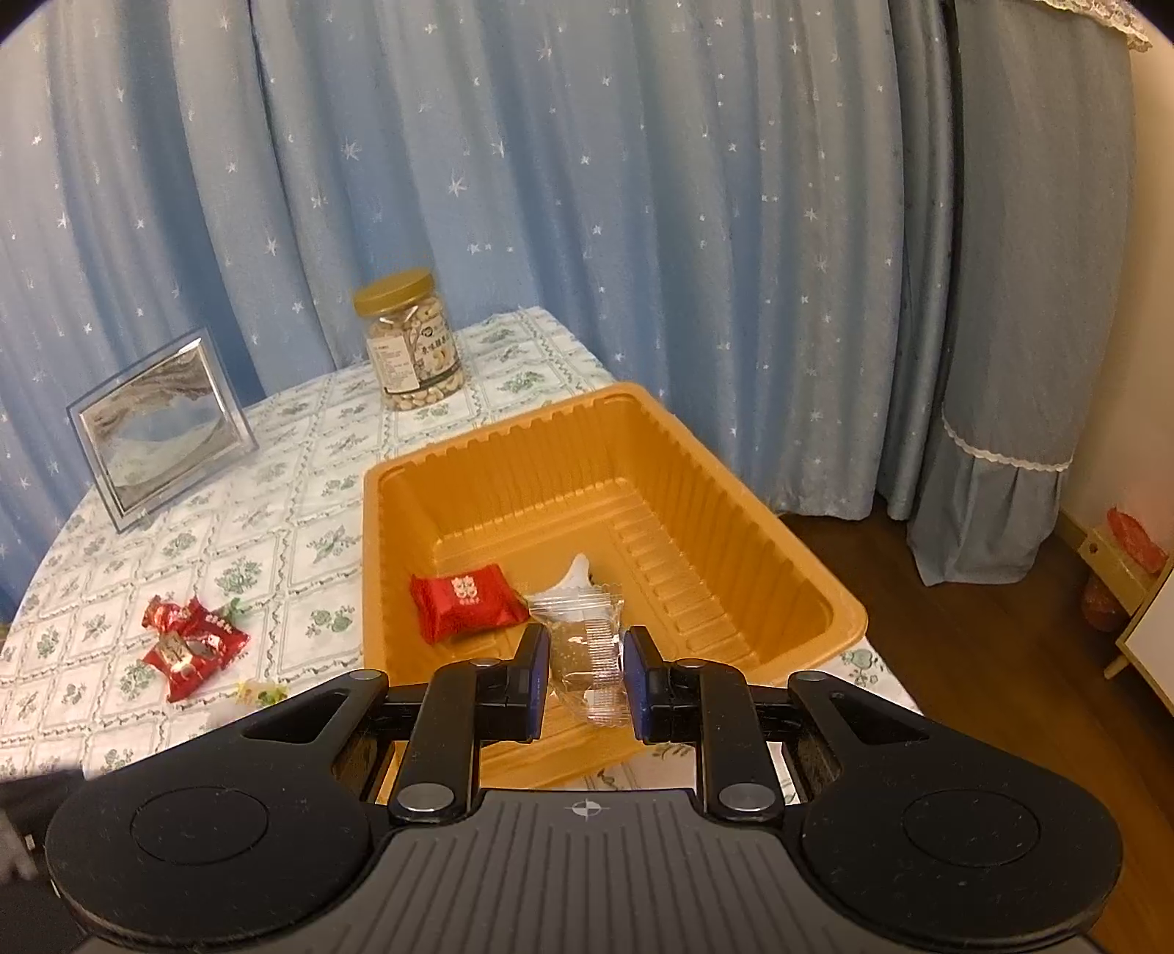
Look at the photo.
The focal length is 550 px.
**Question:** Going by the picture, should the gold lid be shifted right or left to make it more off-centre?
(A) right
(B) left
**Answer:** (B) left

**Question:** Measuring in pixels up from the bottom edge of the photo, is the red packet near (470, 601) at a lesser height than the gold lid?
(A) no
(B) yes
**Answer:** (B) yes

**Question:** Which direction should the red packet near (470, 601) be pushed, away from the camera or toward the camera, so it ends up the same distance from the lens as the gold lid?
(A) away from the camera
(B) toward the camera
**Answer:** (A) away from the camera

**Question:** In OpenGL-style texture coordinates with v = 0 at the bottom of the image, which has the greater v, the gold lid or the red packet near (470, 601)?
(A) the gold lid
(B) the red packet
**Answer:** (A) the gold lid

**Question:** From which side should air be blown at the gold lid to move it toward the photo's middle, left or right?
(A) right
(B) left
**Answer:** (B) left

